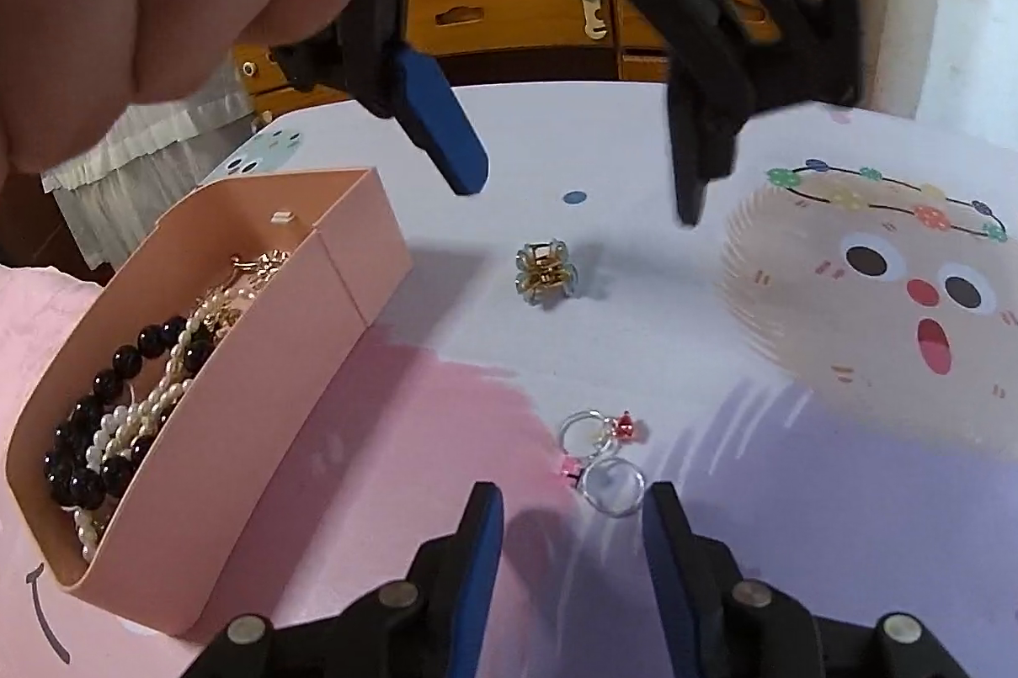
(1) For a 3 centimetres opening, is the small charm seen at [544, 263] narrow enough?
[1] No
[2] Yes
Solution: 2
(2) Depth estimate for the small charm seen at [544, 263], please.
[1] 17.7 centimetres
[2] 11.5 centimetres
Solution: 1
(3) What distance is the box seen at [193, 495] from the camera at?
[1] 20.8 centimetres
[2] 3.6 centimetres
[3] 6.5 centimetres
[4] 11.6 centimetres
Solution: 4
